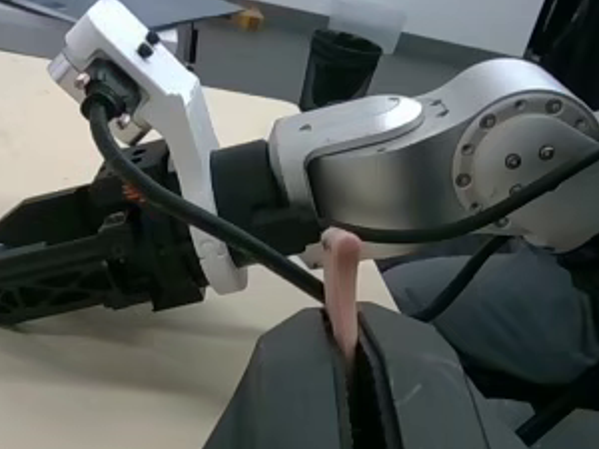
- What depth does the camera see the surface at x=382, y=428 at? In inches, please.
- 2.8 inches or so.
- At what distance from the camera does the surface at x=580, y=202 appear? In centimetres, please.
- Roughly 30.5 centimetres.
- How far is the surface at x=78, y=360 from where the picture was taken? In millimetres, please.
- 296 millimetres or so.
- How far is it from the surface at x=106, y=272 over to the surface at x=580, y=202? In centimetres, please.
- The distance is about 18.3 centimetres.
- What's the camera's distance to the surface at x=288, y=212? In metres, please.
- Its depth is about 0.308 metres.
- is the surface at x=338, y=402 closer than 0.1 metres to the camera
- Yes
